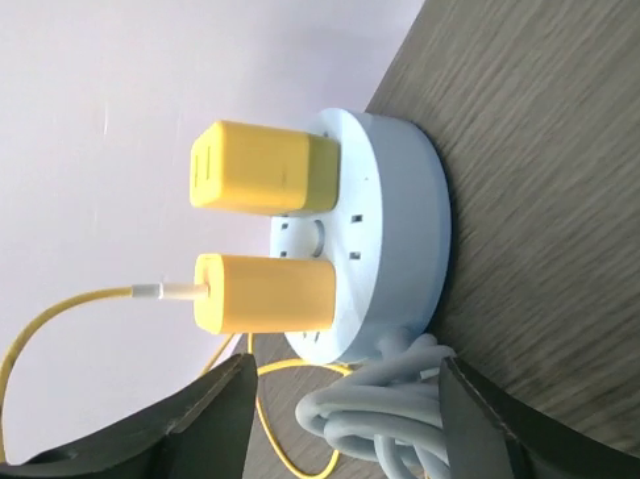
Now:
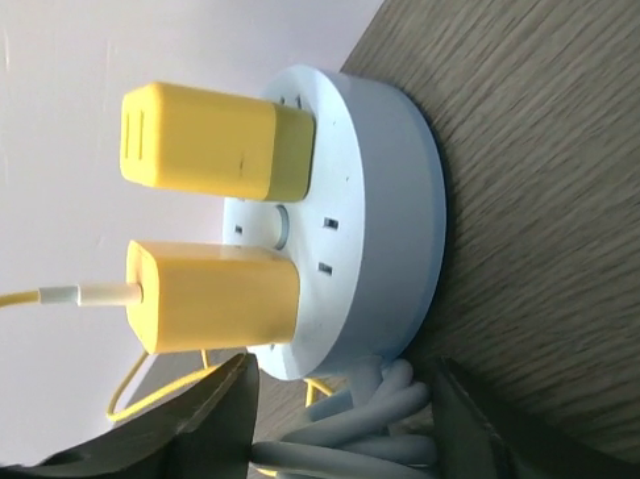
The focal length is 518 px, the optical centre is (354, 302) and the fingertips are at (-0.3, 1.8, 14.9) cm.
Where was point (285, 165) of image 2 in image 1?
[317, 181]
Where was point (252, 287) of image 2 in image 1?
[298, 280]
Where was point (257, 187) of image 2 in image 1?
[296, 198]
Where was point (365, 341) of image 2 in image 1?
[389, 317]
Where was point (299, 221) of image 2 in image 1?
[332, 227]
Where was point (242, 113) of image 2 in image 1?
[284, 141]
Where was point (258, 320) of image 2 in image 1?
[304, 307]
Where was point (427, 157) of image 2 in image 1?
[432, 170]
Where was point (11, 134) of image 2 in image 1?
[106, 182]
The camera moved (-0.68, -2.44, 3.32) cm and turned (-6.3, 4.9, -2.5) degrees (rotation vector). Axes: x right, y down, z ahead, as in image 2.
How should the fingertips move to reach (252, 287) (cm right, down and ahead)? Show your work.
In image 1: (298, 280)
Lens distortion: small
Without the rotation = (298, 280) rotated by (6.3, -4.9, 2.5) degrees = (254, 218)
Shift in y = 218 - 287 = -69 px
Pixels from centre = 218 - 302 = -84 px
Depth = (focal length * move down - pixels from centre * move ahead) / shift = (518 * (-2.44) - (-84) * 3.32) / (-69) = (-1263.92 - (-278.88)) / (-69) = -985.04 / (-69) = 14.3 cm
Right of the camera = (x - centre x) * depth / focal length = (252 - 354) * 14.3 / 518 = -2.8 cm
Down from the camera = (y - centre y) * depth / focal length = (287 - 302) * 14.3 / 518 = -0.4 cm
Offset = (right, down, depth) - fingertips = (-2.8, -0.4, 14.3) - (-0.3, 1.8, 14.9) = (-2.5, -2.2, -0.6) cm
Between the fingers? no
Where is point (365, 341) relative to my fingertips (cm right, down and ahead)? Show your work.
In image 1: (389, 317)
Lens distortion: small
Without the rotation = (389, 317) rotated by (6.3, -4.9, 2.5) degrees = (345, 261)
Shift in y = 261 - 341 = -80 px
Pixels from centre = 261 - 302 = -41 px
Depth = (focal length * move down - pixels from centre * move ahead) / shift = (518 * (-2.44) - (-41) * 3.32) / (-80) = (-1263.92 - (-136.12)) / (-80) = -1127.8 / (-80) = 14.1 cm
Right of the camera = (x - centre x) * depth / focal length = (365 - 354) * 14.1 / 518 = 0.3 cm
Down from the camera = (y - centre y) * depth / focal length = (341 - 302) * 14.1 / 518 = 1.1 cm
Offset = (right, down, depth) - fingertips = (0.3, 1.1, 14.1) - (-0.3, 1.8, 14.9) = (0.6, -0.7, -0.8) cm
Between the fingers? maybe
